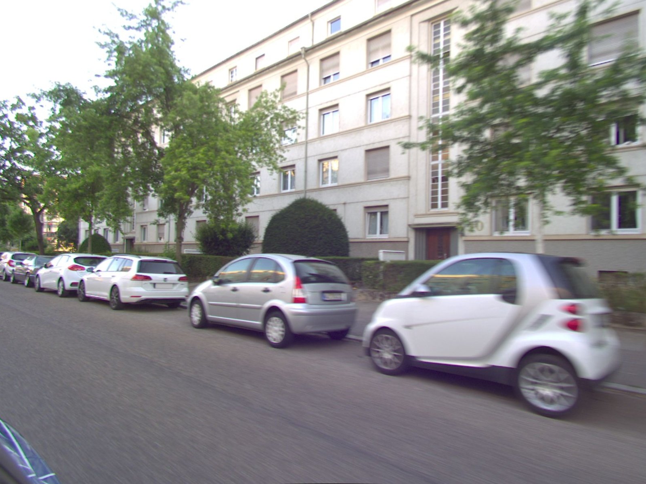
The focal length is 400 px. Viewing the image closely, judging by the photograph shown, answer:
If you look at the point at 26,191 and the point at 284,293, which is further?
the point at 26,191

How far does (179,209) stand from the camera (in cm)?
2027

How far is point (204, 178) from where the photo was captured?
1452cm

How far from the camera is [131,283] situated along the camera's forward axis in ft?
33.6

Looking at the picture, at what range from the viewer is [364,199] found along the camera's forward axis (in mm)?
21639

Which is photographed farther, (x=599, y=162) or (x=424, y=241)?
(x=424, y=241)

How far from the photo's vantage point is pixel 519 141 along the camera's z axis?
350 inches

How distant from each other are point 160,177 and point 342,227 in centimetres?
829

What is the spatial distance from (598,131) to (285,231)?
11232 millimetres

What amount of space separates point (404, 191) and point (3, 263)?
2052cm

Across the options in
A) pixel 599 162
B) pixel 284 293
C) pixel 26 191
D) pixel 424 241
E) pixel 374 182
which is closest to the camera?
pixel 284 293

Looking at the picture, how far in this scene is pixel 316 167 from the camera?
24298mm

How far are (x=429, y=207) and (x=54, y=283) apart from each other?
51.3 ft

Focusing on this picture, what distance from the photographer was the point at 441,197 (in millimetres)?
21948

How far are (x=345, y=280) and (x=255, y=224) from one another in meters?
21.9

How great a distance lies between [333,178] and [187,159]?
424 inches

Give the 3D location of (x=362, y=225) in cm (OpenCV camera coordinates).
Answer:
(214, -88, 2171)

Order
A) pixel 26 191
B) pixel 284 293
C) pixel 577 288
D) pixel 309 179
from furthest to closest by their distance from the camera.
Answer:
pixel 26 191
pixel 309 179
pixel 284 293
pixel 577 288

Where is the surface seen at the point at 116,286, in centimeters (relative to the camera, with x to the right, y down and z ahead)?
(-528, 112, 1046)

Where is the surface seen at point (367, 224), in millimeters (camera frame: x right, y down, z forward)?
(2424, -960, 21868)

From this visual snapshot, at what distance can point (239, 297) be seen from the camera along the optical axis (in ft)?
23.3

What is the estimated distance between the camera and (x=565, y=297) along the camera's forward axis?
3727mm

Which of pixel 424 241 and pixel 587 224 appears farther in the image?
pixel 424 241
